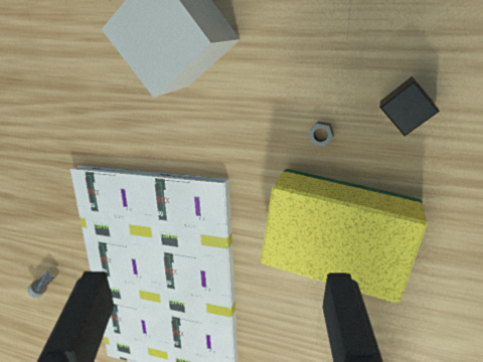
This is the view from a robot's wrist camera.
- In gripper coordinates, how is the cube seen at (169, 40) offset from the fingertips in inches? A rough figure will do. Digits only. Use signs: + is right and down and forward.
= [-2, -2, 7]
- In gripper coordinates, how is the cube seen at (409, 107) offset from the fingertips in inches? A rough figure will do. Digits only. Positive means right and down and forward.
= [4, 0, 6]
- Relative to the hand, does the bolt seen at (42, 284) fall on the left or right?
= left
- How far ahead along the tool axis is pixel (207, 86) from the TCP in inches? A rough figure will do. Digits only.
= 8
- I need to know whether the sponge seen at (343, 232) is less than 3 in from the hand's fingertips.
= no
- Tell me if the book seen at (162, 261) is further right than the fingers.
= no
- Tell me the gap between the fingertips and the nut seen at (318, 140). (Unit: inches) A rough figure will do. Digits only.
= 7
